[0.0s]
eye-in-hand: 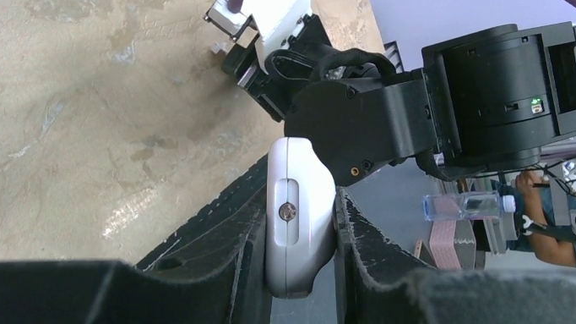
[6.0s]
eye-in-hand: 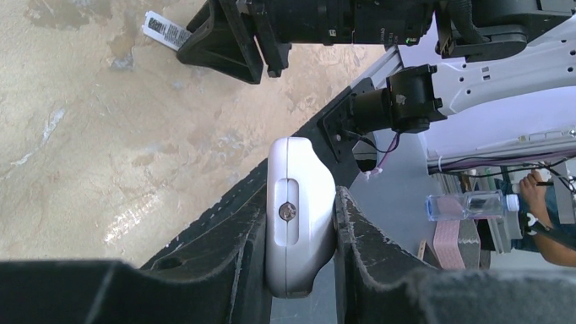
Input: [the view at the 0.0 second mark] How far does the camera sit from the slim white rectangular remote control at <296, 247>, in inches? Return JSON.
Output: {"result_in": 4.4}
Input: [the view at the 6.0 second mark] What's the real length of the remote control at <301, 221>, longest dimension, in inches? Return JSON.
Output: {"result_in": 1.9}
